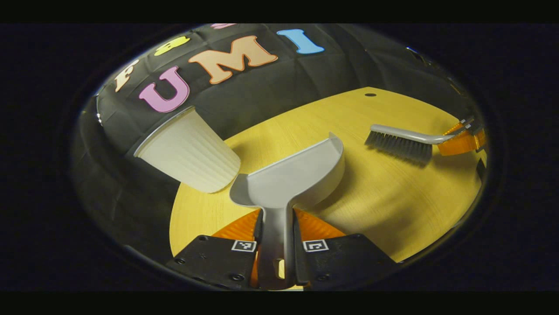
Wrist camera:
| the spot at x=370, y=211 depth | 0.159m. |
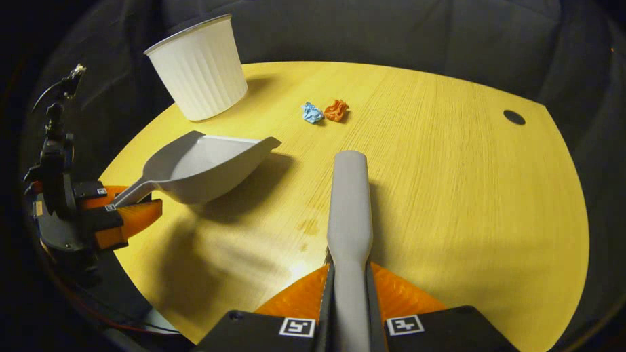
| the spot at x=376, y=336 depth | 0.063m. |
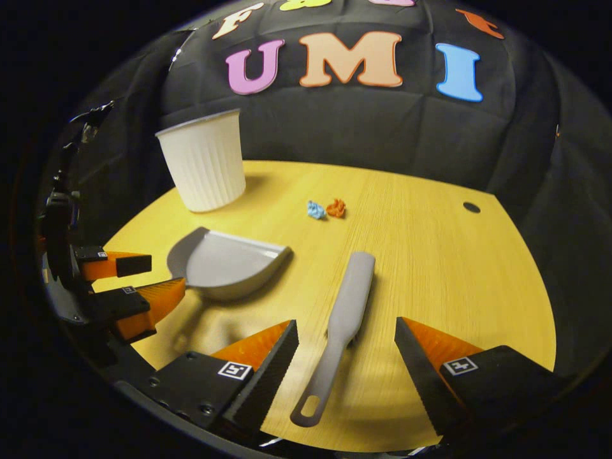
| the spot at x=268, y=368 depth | 0.081m. |
